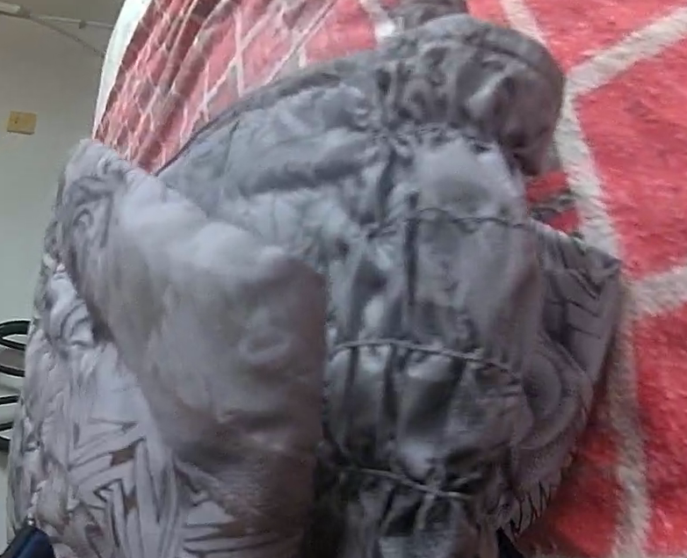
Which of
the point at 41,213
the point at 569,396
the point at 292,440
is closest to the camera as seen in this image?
the point at 292,440

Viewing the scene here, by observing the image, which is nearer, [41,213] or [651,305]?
[651,305]

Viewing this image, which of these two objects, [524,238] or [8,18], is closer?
[524,238]

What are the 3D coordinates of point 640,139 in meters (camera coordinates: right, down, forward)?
(0.058, -0.029, 0.090)

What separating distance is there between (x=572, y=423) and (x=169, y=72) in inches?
15.22

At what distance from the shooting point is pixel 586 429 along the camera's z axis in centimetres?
9.0

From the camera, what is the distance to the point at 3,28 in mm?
1519

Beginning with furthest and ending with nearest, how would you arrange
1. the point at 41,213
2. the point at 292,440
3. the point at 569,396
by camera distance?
the point at 41,213
the point at 569,396
the point at 292,440

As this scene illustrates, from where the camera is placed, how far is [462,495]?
6.3 cm

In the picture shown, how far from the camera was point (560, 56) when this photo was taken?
10.7 centimetres

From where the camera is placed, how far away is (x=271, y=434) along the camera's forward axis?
6.4 cm

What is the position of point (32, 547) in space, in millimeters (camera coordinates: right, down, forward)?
(-61, 51, 82)

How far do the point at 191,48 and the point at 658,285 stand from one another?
1.088 ft

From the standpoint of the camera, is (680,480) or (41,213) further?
(41,213)

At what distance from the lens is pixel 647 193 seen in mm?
88

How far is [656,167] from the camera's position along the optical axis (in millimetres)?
87

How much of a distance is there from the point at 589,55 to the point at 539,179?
31 millimetres

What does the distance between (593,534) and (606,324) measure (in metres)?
0.038

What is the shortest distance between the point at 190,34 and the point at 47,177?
4.550 feet

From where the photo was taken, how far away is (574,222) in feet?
0.330

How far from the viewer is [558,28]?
10.7 cm

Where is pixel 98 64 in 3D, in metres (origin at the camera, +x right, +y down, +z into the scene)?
(-0.851, -0.829, 1.720)
